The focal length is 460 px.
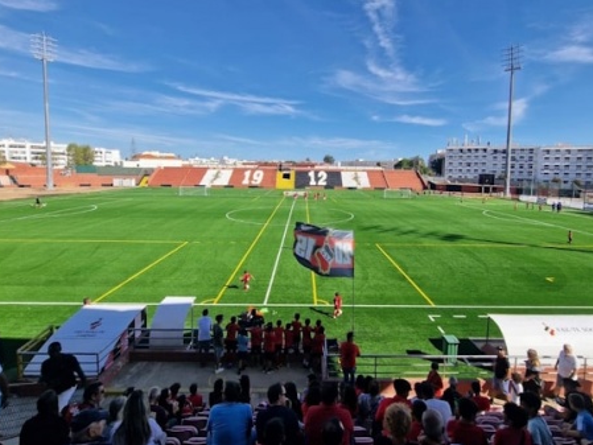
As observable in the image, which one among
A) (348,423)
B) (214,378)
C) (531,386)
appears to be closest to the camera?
(348,423)

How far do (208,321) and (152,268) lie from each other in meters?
13.6

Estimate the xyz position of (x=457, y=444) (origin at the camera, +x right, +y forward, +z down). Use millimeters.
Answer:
(1852, 5183, 2548)

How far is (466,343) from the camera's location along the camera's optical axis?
15466 mm

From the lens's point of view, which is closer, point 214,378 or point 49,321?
point 214,378

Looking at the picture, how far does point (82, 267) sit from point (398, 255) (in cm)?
1880

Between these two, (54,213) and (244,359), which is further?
(54,213)

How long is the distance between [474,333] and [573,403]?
10.5 meters

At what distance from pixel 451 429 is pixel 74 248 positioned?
29.6 m

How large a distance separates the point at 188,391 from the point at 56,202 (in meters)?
58.6

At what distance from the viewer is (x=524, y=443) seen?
495 cm

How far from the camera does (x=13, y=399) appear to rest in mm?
10953

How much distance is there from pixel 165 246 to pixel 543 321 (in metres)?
24.8

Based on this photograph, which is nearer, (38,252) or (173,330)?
(173,330)

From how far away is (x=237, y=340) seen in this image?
13238 millimetres

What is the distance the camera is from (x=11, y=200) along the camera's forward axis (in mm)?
64919

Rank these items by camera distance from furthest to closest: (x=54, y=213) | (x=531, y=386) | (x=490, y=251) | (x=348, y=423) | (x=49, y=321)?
(x=54, y=213) → (x=490, y=251) → (x=49, y=321) → (x=531, y=386) → (x=348, y=423)

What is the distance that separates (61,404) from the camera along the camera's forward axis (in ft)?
25.4

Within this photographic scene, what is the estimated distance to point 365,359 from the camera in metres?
14.0

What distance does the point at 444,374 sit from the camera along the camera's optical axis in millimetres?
12565

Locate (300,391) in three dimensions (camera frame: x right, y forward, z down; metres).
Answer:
(0.11, 11.68, 4.33)

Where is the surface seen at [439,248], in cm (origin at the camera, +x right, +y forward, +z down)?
(992, 3139, 184)

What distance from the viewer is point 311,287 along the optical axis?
22.2 m
